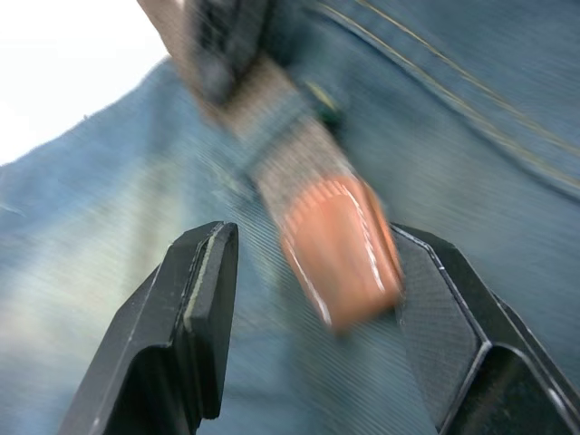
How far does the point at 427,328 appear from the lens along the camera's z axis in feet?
0.240

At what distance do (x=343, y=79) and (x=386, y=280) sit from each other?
6.7 cm

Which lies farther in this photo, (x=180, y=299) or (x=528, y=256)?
(x=528, y=256)

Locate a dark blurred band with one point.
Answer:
(227,45)

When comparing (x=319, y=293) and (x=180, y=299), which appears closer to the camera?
(x=180, y=299)

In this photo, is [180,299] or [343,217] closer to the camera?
[180,299]

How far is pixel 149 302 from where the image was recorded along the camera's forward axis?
6.2cm

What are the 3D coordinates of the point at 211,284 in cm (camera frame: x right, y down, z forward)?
(-1.4, 1.3, 6.6)

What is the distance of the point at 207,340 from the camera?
0.062 m

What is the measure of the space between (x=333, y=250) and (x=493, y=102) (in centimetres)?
6.1

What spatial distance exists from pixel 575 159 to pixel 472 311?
0.054 m

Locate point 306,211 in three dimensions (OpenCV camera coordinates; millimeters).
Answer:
(5, -1, 95)

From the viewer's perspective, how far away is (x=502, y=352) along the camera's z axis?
0.184ft

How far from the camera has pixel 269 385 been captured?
0.104 metres

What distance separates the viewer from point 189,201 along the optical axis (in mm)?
128

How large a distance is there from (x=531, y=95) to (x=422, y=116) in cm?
2.7

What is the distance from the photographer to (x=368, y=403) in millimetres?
93

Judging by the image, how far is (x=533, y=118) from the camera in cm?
9.2
